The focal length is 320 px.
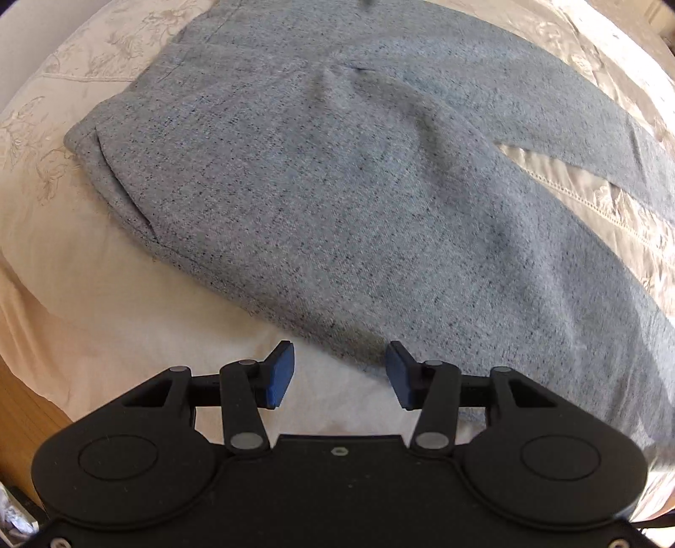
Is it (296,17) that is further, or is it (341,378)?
(296,17)

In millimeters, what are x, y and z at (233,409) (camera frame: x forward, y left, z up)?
(74, 29, -35)

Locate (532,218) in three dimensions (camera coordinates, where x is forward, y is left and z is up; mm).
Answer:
(210, -146, 45)

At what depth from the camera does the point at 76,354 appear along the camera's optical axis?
0.171 m

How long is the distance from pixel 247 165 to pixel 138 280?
113 millimetres

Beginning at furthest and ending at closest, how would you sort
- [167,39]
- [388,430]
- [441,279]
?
[167,39]
[441,279]
[388,430]

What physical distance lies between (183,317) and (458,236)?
19.3 cm

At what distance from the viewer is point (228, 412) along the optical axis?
0.072m

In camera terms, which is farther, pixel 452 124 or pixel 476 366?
pixel 452 124

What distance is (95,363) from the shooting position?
0.172 metres

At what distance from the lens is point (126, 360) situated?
6.90 inches

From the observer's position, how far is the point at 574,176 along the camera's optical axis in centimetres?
24.3

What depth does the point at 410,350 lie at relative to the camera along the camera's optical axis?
0.597 ft

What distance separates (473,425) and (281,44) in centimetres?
36.1

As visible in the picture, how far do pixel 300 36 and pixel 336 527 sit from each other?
0.349 m

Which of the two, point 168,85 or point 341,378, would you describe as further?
point 168,85

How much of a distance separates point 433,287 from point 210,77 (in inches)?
10.19

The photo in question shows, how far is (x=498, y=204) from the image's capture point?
205 millimetres

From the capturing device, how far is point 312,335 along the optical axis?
0.185m

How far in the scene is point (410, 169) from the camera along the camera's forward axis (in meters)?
0.213

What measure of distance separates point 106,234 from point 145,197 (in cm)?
5.5

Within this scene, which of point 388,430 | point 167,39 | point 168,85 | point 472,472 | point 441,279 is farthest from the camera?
point 167,39

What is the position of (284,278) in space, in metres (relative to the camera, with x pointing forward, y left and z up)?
(0.188, 0.035, -0.001)
